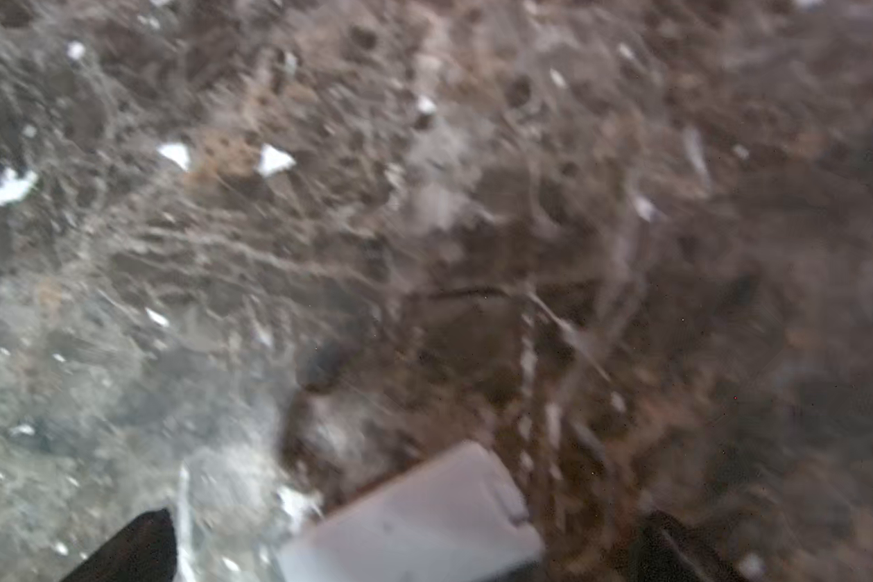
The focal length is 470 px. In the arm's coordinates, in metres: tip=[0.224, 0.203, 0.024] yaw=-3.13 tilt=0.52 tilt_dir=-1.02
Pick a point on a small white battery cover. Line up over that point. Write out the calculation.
Small white battery cover: pixel (425, 537)
Going straight down, the gripper lands at: (412, 503)
Error right in the picture ≈ 0.003 m
Error up in the picture ≈ -0.007 m
Picture right, in the arm's axes = (cos(yaw), sin(yaw)) = (cos(-3.13), sin(-3.13)) = (-1.000, -0.012)
Picture up, in the arm's axes = (-sin(yaw), cos(yaw)) = (0.012, -1.000)
Move = error right × picture right + error up × picture up = 0.003 × (-1.000, -0.012) + (-0.007) × (0.012, -1.000) = (-0.003, 0.007) m
Goal = tip + move = (0.224, 0.203) + (-0.003, 0.007) = (0.221, 0.210) m
Length of the move = √((-0.003)² + 0.007²) = 0.008 m
Lined up to begin with (within 0.02 m)? 0.008 < 0.02, so yes
